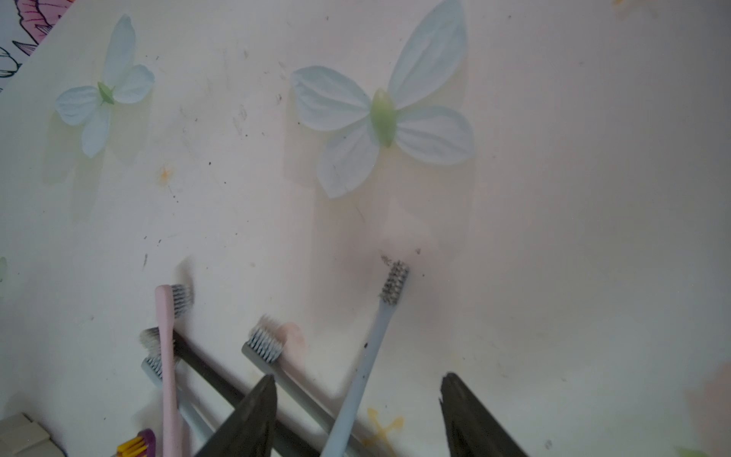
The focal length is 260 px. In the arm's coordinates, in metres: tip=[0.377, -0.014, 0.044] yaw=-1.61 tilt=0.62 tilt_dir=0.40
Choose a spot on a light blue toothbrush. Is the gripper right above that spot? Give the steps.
Light blue toothbrush: at (371, 355)
Spot straight below the gripper: (383, 350)
Error right in the image ≈ -0.006 m
Error up in the image ≈ -0.003 m
Image right, in the arm's axes = (cos(yaw), sin(yaw)) = (cos(-1.61), sin(-1.61)) = (-0.039, -0.999)
Image up, in the arm's axes = (-sin(yaw), cos(yaw)) = (0.999, -0.039)
Move = error right × image right + error up × image up = -0.006 × (-0.039, -0.999) + (-0.003) × (0.999, -0.039) = (-0.003, 0.006) m
Target = tip + move = (0.377, -0.014) + (-0.003, 0.006) = (0.374, -0.008) m
Length of the move = √((-0.003)² + 0.006²) = 0.007 m
Lined up (within 0.02 m)? 0.007 < 0.02, so yes
